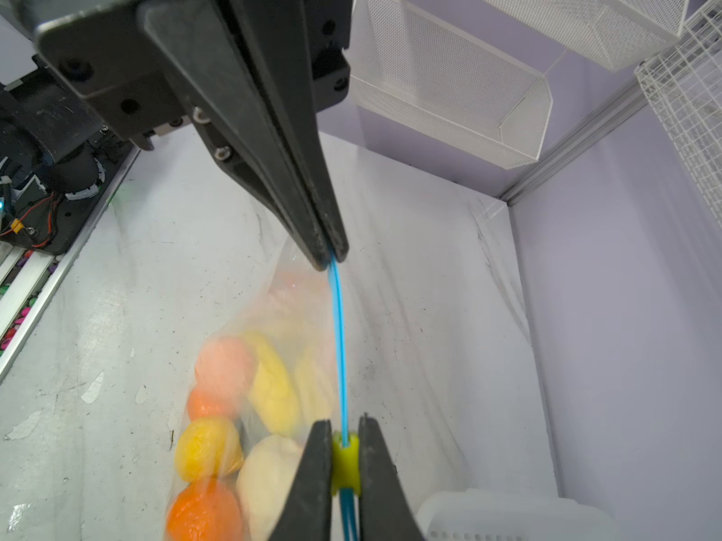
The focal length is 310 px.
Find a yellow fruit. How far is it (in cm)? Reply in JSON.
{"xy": [209, 455], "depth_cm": 26.9}
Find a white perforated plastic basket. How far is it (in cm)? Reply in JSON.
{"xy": [435, 80], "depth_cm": 50.6}
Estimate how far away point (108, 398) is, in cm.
32.5
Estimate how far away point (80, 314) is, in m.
0.347
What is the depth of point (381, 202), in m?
0.572
